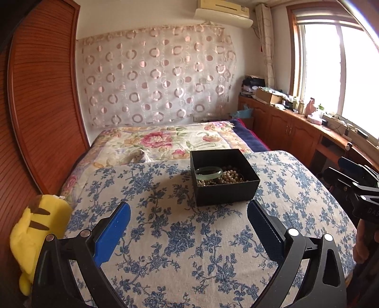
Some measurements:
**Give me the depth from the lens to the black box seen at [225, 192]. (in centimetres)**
Close to 26.5 cm.

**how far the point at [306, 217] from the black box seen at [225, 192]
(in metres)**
About 0.209 m apart.

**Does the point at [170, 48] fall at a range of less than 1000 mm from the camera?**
No

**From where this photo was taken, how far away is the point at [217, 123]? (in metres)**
It's 1.476 m away.

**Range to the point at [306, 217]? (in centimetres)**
It's 23.0 cm away.

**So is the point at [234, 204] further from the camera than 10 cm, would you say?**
Yes

